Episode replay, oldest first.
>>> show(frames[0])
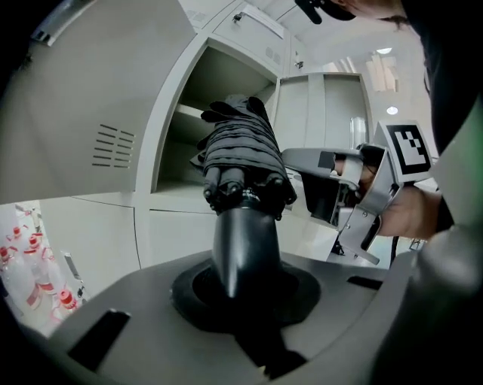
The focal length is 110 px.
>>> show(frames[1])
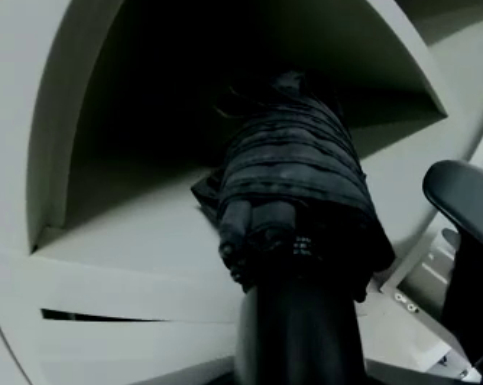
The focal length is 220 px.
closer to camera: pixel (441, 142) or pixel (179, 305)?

Going with pixel (179, 305).

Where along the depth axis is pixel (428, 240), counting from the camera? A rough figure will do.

Roughly 14 centimetres from the viewpoint.

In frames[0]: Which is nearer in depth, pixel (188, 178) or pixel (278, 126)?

Pixel (278, 126) is nearer the lens.

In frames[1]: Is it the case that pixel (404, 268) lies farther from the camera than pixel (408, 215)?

No

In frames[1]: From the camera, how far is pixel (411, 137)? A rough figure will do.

Roughly 20 centimetres from the viewpoint.

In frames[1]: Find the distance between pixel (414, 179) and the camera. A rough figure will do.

That's 18 centimetres.

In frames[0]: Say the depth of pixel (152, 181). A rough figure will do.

Depth: 18 centimetres.

